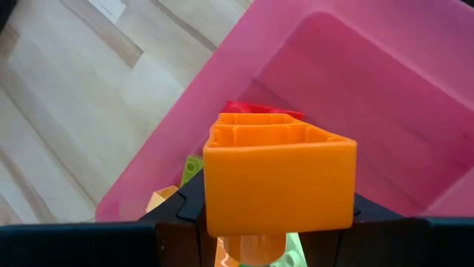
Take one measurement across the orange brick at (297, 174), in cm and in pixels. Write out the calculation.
Physical size ≈ 3.5 cm
Endpoints: (206, 174), (355, 174)
Size in pixels = 355 - 206 = 149 px
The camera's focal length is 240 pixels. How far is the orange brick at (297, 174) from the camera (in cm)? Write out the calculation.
Distance from the camera = focal length · physical size / size in pixels = 240 · 3.5 / 149 = 5.6 cm
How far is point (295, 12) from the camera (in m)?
0.206
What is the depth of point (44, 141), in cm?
29.2
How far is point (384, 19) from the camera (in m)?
0.186
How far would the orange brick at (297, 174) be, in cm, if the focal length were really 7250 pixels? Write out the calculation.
Distance from the camera = focal length · physical size / size in pixels = 7250 · 3.5 / 149 = 170.3 cm
